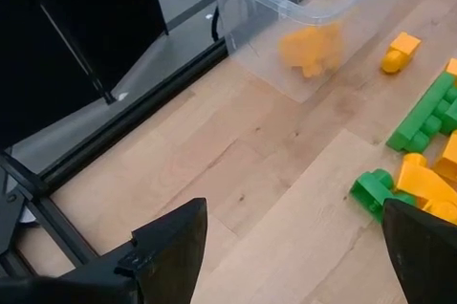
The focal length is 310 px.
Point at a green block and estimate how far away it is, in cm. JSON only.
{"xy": [370, 190], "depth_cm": 32.2}
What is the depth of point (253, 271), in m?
0.316
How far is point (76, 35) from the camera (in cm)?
128.3
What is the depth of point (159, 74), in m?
1.656
